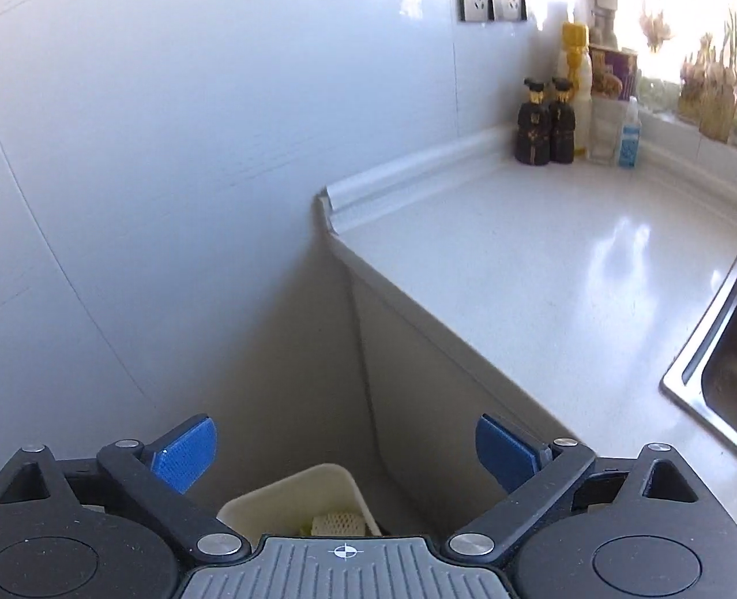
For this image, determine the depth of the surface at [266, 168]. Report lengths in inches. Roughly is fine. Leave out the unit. 20
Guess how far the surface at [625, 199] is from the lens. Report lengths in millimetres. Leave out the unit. 586
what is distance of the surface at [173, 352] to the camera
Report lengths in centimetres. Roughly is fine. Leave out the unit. 55
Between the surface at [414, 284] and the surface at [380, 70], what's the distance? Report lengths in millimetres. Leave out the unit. 282
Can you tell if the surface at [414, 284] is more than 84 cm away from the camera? no
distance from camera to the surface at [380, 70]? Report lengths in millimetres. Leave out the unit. 510
